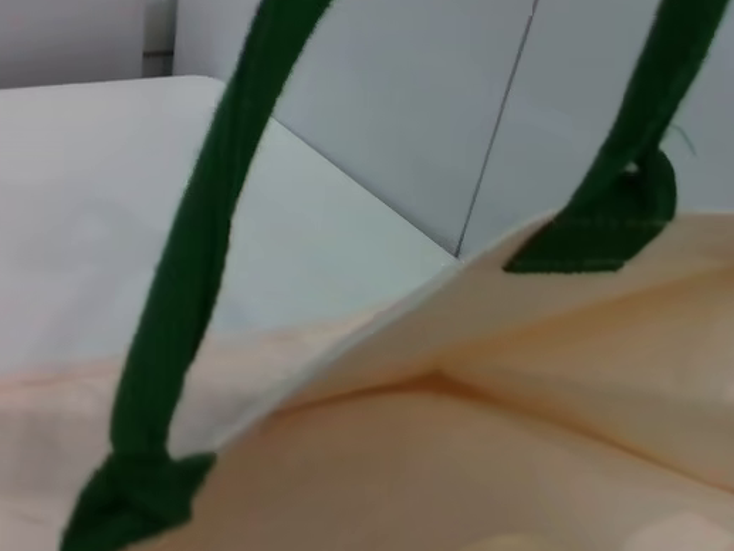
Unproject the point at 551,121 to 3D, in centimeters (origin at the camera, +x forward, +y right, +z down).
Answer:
(52.0, 11.1, -9.3)

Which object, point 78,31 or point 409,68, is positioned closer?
point 409,68

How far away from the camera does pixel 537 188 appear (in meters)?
0.540

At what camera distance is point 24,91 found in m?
0.680

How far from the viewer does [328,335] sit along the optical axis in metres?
0.483

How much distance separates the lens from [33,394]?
1.297 ft

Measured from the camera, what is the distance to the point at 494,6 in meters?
0.535

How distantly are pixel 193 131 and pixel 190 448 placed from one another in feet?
1.169

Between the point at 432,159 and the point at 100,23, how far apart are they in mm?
382

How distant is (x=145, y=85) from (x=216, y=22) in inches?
3.71

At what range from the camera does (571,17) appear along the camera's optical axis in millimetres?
496

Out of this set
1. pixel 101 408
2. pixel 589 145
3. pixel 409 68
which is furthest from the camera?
pixel 409 68

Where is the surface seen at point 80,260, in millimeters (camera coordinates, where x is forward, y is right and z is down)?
(498, -166, -9)

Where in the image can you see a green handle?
(202,252)

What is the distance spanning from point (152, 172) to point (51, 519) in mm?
317

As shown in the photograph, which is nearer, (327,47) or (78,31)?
(327,47)

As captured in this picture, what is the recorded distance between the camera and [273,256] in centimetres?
54.4

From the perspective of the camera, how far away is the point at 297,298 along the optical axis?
50.9 centimetres
